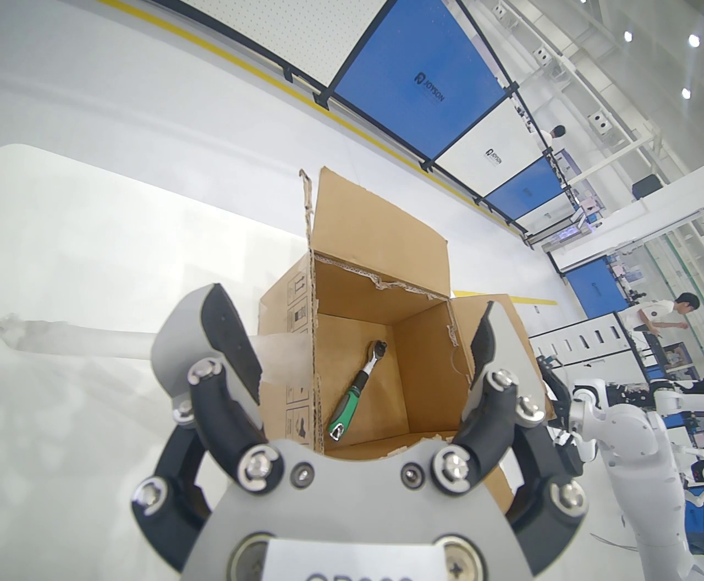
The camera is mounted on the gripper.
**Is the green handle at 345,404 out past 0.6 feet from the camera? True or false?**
true

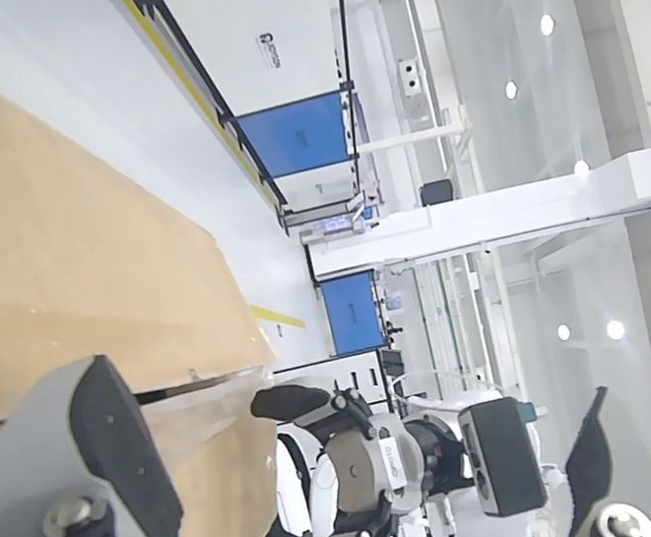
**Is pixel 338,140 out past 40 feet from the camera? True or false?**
false

